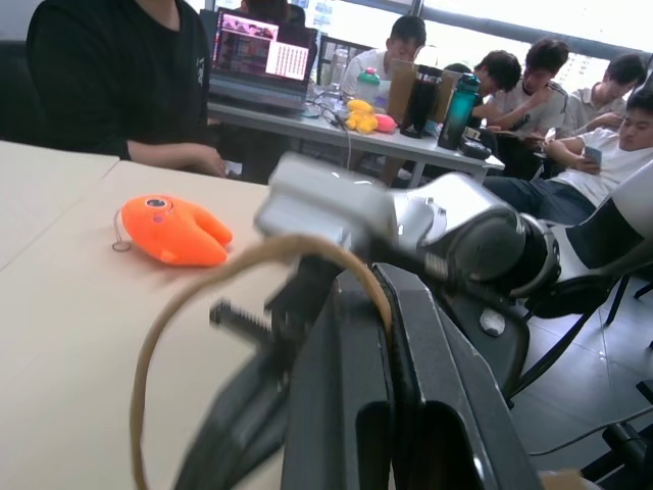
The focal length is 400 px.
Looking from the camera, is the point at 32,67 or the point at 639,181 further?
the point at 32,67

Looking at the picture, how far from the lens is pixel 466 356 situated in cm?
6.6

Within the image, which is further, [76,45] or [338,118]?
[338,118]

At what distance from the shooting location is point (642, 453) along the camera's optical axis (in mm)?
478

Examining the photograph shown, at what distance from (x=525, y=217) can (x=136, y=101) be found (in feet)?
2.888

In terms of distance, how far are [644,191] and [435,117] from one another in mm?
1028

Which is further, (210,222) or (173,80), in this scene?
(173,80)

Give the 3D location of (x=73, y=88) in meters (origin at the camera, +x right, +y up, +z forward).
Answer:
(-0.541, 0.342, 0.848)

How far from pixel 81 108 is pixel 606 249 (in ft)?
3.237

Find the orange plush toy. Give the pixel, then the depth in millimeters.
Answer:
(172, 230), 440 millimeters

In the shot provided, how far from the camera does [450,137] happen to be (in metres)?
1.161

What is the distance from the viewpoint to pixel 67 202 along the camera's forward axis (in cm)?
52.8

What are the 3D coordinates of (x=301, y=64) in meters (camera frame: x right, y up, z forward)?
(-0.079, 0.581, 1.266)

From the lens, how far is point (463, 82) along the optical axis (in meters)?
1.096

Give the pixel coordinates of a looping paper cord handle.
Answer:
(203, 282)

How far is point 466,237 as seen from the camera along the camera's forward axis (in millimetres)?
231

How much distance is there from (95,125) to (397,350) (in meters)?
1.017

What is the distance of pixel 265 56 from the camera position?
1.247 m

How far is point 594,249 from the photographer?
1.027 feet
